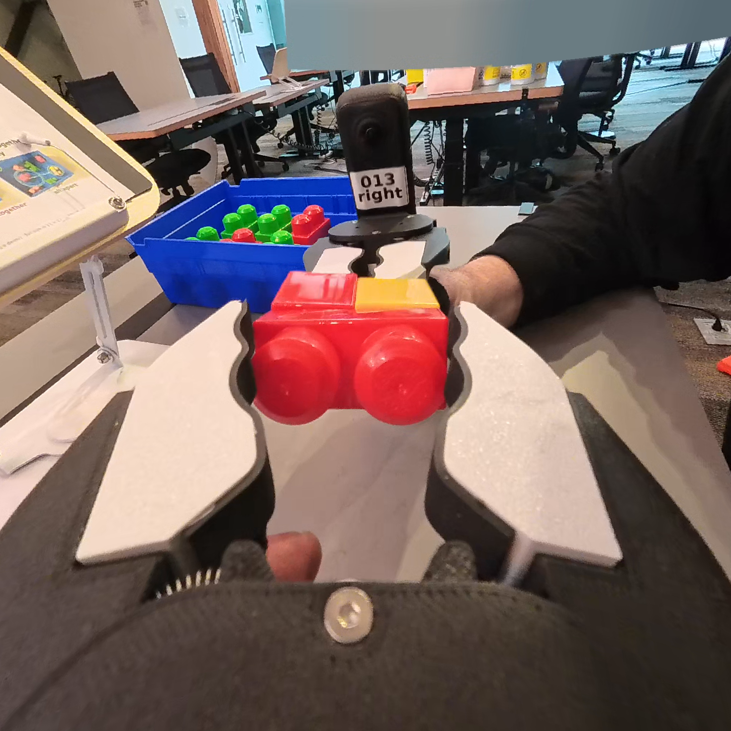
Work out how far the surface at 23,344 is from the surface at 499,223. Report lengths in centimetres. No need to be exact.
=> Straight line: 68 cm.
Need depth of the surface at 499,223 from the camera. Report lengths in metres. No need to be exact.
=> The surface at 499,223 sits about 0.60 m away.
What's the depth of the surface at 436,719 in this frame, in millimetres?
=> Approximately 45 mm.
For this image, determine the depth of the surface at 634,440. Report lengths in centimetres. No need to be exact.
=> About 31 cm from the camera.
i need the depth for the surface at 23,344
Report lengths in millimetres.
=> Around 499 mm.
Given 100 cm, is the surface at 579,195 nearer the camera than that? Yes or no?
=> yes
